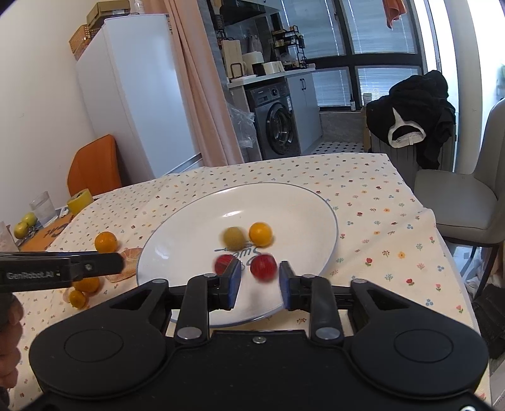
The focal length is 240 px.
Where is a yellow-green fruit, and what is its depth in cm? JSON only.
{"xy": [234, 237], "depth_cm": 24.5}
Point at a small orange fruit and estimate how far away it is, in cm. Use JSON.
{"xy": [261, 234], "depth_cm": 23.9}
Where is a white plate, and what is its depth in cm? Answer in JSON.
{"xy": [196, 215], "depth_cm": 29.5}
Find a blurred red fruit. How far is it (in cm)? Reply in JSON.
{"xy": [263, 267], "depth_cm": 19.0}
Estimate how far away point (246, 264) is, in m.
0.234
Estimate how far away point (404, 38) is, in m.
1.547
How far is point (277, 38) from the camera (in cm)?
220.2
